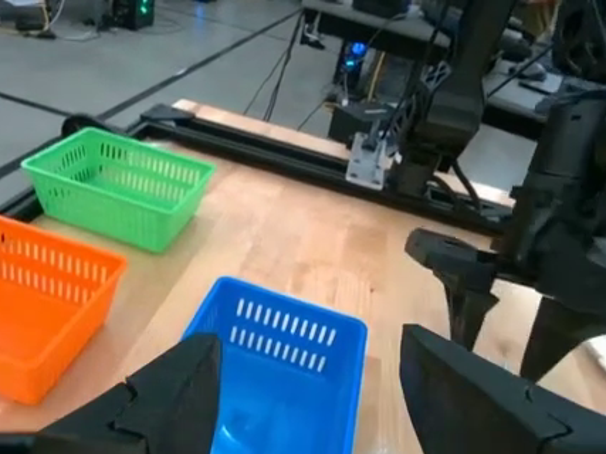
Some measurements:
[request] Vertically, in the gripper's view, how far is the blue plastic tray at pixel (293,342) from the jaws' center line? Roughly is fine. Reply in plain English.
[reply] In end-effector coordinates, the vertical delta from the gripper's pointing axis to the blue plastic tray is 12 cm down.
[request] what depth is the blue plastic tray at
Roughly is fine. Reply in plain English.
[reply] The range from the camera to the blue plastic tray is 34 cm.
